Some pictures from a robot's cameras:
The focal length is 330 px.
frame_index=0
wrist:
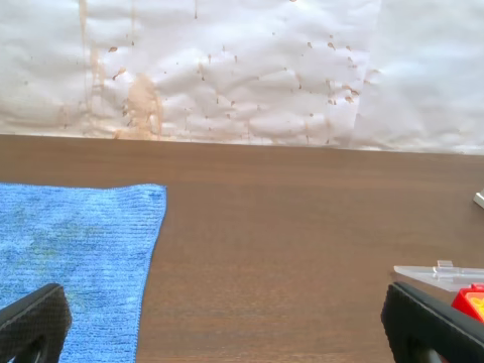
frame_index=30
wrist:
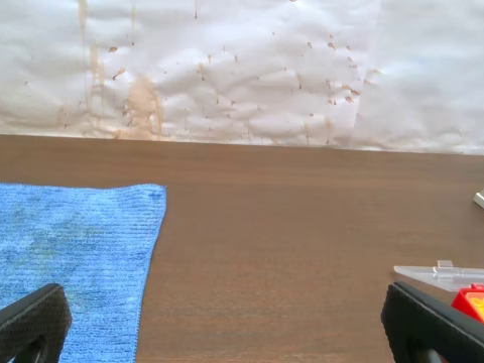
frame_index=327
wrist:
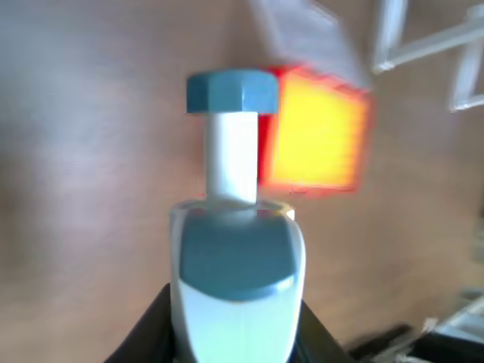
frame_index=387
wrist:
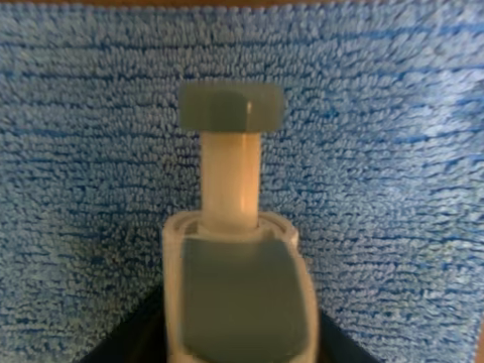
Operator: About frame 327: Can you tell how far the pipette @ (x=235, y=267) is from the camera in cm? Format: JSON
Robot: {"value_cm": 6.5}
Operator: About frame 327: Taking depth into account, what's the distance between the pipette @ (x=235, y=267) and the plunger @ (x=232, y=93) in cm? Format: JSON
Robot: {"value_cm": 3.6}
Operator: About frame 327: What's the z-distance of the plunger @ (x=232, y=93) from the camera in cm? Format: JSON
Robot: {"value_cm": 7.0}
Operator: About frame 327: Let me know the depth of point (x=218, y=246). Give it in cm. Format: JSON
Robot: {"value_cm": 6.7}
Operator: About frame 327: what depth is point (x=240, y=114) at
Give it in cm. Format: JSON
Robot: {"value_cm": 7.4}
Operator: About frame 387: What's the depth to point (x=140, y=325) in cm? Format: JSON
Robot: {"value_cm": 6.6}
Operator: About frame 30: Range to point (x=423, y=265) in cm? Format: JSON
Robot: {"value_cm": 37.6}
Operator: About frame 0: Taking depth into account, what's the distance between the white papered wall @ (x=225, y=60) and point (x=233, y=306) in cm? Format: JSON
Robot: {"value_cm": 41.5}
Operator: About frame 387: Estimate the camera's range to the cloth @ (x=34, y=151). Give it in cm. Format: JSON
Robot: {"value_cm": 8.3}
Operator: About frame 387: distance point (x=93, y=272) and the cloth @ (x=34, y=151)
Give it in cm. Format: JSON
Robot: {"value_cm": 3.7}
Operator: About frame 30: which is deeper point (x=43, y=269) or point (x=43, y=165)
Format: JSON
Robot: {"value": "point (x=43, y=165)"}
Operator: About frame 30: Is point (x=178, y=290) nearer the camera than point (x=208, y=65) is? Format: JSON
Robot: {"value": true}
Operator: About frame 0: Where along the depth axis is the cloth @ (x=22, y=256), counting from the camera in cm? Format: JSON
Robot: {"value_cm": 31.9}
